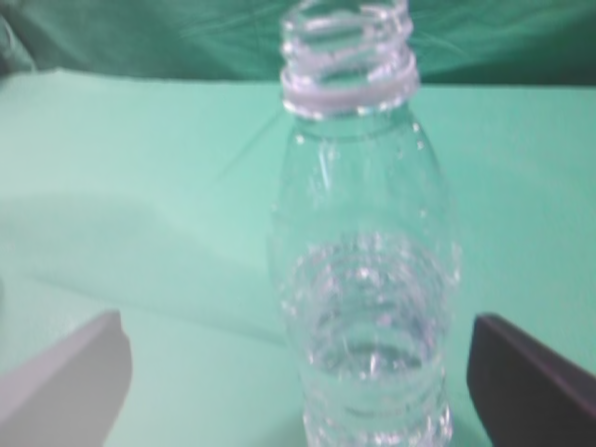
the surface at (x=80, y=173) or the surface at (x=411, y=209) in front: surface at (x=411, y=209)
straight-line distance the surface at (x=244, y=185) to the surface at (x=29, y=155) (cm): 26.9
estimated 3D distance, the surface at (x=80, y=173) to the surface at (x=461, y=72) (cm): 40.8
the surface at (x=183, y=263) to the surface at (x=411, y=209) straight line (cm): 16.6
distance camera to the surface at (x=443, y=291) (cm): 25.7
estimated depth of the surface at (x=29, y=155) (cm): 50.1
